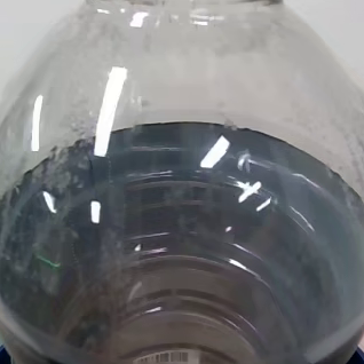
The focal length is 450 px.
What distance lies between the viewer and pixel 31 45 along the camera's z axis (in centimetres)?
40.2

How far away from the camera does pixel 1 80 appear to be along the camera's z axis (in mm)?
449

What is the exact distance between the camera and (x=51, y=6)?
36.9cm

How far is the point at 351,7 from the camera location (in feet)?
0.911
